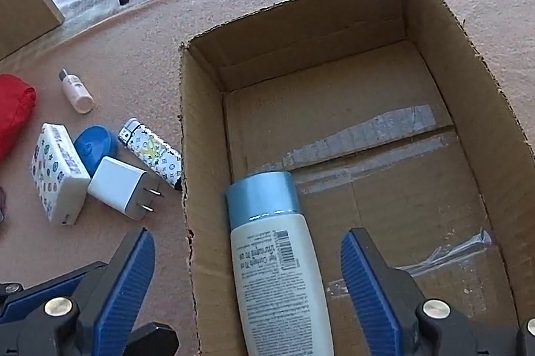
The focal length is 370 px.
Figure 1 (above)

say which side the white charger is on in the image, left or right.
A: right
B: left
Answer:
B: left
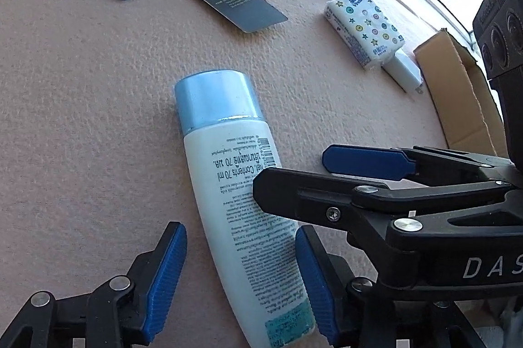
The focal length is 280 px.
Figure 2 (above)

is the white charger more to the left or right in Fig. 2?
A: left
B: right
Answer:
B: right
